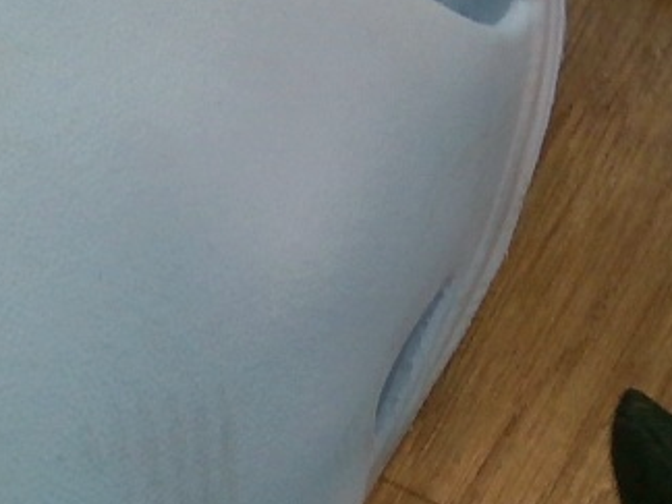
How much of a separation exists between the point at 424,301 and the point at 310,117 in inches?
0.97

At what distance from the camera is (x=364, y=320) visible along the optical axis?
0.082 meters

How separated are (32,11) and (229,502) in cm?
4.8

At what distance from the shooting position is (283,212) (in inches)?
3.04

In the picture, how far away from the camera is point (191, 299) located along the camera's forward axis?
0.073 m

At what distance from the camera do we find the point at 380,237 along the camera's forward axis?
83 millimetres

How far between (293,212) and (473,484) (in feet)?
0.237

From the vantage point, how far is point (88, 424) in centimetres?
6.9

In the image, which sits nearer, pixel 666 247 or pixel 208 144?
pixel 208 144

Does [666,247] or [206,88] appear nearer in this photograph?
[206,88]

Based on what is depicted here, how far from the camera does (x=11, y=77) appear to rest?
0.070 m

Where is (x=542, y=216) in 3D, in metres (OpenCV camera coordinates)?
(0.032, -0.006, 0.130)

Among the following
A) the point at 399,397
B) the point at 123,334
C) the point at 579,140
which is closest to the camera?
the point at 123,334

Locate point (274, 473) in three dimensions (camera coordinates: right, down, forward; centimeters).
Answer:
(-0.6, 2.1, 7.7)

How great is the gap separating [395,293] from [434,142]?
1.6 cm

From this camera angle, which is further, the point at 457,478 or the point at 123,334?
the point at 457,478

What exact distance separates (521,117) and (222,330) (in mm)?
46

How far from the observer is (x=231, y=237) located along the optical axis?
0.075m

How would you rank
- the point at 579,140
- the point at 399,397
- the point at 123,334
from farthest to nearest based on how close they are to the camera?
1. the point at 579,140
2. the point at 399,397
3. the point at 123,334

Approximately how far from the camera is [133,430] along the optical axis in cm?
7.0

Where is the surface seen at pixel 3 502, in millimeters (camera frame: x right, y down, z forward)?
(-27, 20, 66)

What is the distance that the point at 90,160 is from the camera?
0.071 meters
